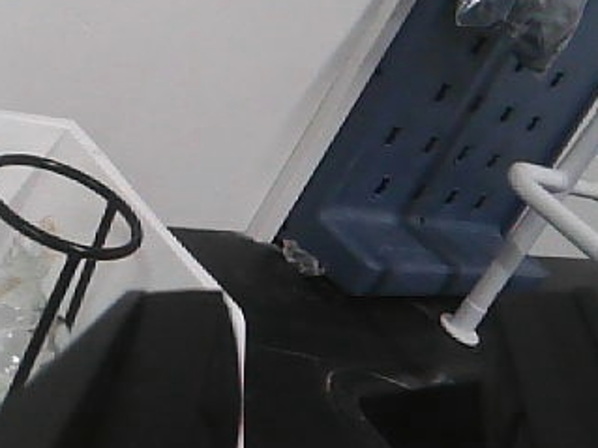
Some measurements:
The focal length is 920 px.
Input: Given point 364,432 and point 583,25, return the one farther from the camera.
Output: Point 583,25.
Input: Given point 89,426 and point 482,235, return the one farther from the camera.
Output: Point 482,235.
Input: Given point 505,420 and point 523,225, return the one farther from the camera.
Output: Point 523,225.
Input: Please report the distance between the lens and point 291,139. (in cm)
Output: 83.4 cm.
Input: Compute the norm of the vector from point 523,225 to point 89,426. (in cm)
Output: 83.9 cm.
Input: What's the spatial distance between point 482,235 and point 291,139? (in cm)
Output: 36.3 cm.
